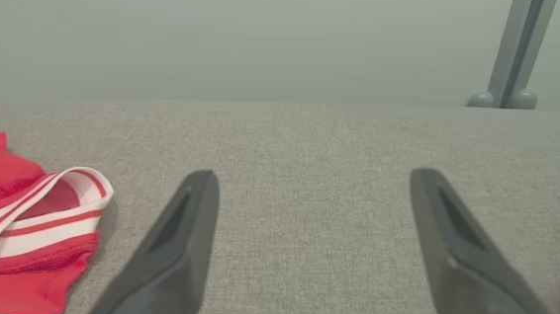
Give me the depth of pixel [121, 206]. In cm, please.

29.8cm

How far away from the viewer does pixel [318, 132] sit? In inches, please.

14.8in

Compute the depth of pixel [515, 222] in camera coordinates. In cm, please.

28.0cm

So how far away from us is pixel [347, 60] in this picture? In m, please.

0.696m

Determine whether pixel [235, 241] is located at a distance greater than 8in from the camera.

yes

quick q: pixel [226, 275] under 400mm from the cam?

yes

